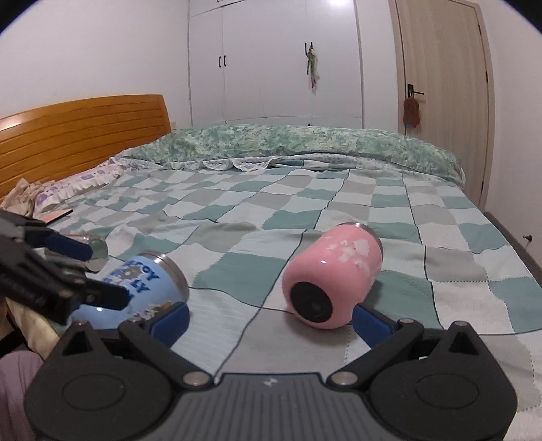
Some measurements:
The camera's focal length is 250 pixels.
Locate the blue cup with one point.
(142,292)
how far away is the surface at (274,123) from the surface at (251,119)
~0.23 m.
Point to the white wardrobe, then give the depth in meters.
(274,61), 1.81 m
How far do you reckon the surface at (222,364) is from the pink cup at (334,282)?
~0.12 m.
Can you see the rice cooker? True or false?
False.
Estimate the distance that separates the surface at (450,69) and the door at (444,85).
~0.18 m.
